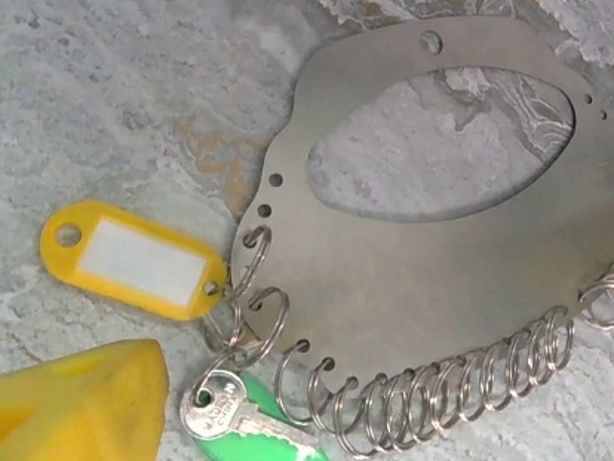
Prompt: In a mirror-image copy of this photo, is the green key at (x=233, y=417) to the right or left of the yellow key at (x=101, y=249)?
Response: left

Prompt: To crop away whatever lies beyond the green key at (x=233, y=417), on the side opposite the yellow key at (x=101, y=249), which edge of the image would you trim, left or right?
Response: right

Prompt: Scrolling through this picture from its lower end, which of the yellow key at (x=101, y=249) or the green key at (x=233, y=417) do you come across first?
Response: the green key

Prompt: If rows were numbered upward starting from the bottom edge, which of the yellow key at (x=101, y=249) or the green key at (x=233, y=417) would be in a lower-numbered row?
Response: the green key

